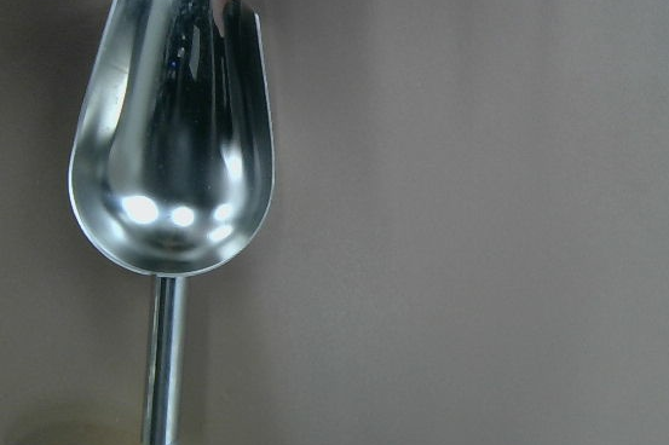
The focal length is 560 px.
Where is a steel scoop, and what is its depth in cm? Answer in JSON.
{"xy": [168, 140], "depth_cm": 28.1}
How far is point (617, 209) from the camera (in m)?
0.345
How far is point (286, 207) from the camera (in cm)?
32.5
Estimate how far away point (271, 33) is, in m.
0.303
